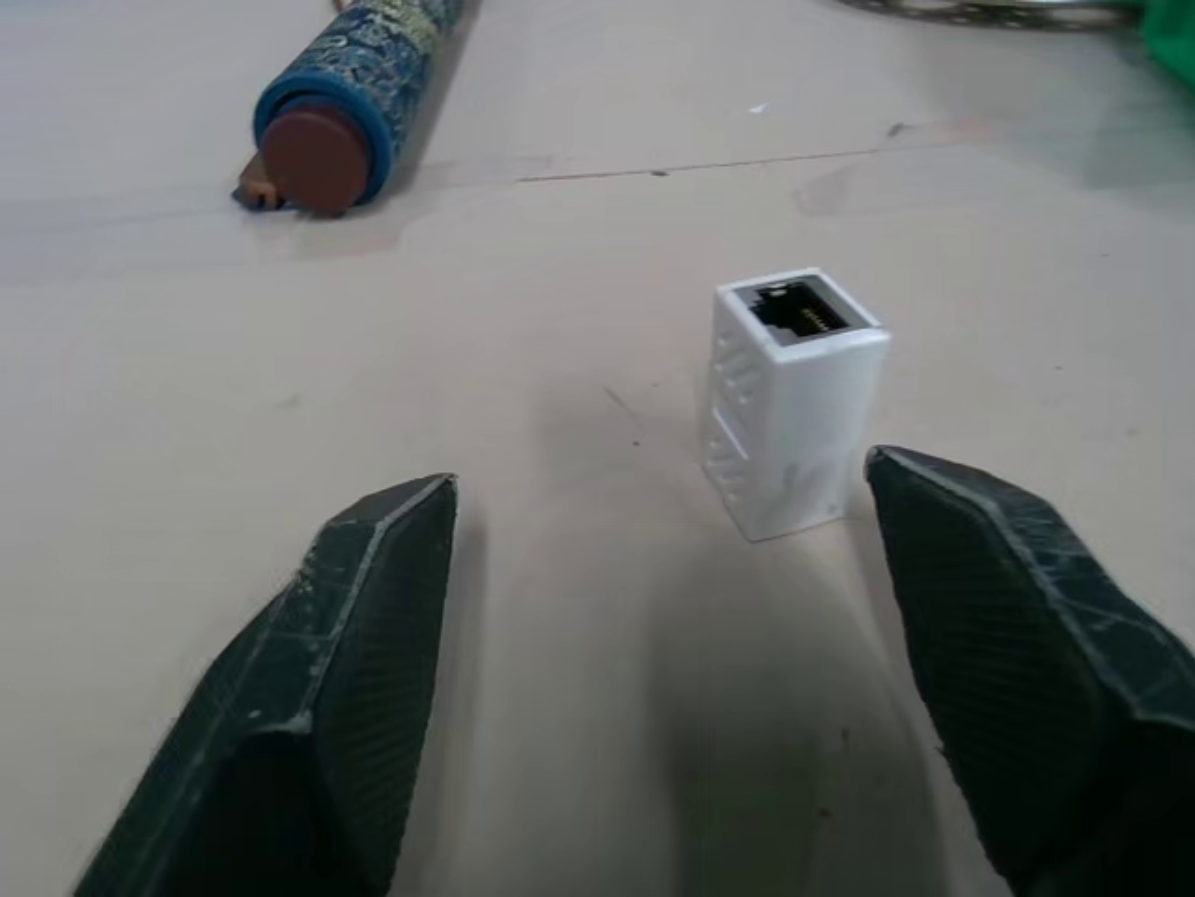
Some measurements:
| longest side of the upright white coupler | 3.9cm |
| the upright white coupler est. width | 2.3cm |
